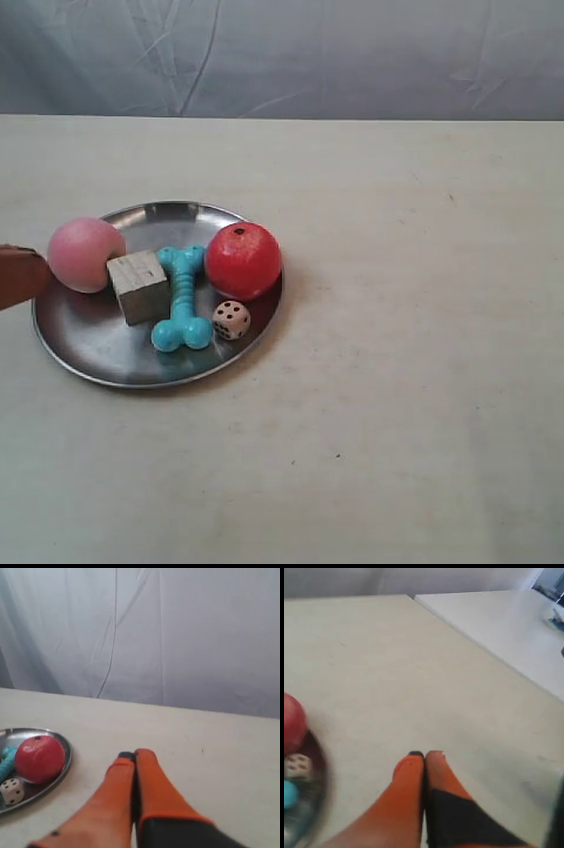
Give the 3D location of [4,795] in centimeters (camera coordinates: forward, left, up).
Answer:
(43.6, 20.2, -13.0)

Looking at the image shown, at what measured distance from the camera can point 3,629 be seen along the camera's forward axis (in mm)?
1066

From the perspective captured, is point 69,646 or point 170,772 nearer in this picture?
point 170,772

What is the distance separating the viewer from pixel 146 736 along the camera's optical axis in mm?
620

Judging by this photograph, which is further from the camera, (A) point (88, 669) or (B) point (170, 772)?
(A) point (88, 669)

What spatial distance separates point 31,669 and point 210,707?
2.218ft

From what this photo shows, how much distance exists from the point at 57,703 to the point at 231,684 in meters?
0.484

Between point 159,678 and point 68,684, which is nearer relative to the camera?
point 159,678

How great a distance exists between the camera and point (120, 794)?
8.3cm

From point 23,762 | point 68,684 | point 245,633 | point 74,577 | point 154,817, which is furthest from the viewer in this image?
point 68,684

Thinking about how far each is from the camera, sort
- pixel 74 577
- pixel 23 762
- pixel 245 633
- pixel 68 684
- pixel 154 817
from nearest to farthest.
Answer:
pixel 154 817, pixel 23 762, pixel 245 633, pixel 74 577, pixel 68 684

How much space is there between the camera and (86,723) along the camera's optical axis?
684 millimetres

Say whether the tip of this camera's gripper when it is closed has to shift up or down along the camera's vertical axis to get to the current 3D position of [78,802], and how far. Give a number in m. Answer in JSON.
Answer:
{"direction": "down", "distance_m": 0.117}

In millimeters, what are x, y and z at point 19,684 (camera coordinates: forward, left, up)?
(1143, 477, 92)

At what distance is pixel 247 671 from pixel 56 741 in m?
0.526

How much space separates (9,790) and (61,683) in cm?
64.4

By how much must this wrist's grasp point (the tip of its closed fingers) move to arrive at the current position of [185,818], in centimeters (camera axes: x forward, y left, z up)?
(-4.9, -1.3, 0.0)

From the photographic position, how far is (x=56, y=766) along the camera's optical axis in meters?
0.479

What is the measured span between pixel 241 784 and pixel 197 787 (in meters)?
0.072

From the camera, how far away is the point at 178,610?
30.16 inches

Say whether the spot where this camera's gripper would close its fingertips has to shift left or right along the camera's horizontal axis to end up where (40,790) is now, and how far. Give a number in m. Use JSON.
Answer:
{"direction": "left", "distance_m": 0.159}

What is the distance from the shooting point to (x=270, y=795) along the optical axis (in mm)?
449

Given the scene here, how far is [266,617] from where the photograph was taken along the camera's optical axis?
0.691 metres

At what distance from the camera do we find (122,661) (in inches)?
35.45

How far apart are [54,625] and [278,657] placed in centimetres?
69.0

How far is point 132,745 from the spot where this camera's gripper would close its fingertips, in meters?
0.470

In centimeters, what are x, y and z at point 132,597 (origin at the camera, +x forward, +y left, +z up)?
(80.2, 2.1, 31.2)
